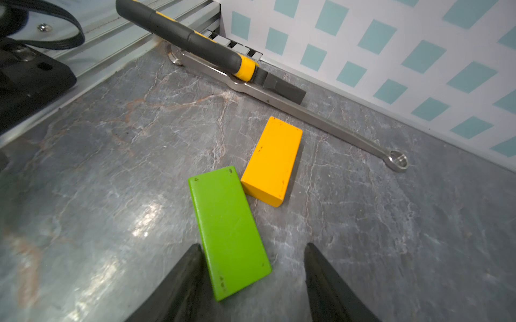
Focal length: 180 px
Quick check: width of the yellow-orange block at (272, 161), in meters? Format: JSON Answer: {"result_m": 0.029}
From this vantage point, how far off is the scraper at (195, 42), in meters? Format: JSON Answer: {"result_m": 0.149}
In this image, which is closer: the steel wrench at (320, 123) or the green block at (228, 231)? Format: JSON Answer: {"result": "green block"}
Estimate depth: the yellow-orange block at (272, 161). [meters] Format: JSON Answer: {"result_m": 0.124}
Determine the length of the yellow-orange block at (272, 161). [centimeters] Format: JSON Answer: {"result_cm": 6.2}
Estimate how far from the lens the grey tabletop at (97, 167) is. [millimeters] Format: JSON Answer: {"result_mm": 115}
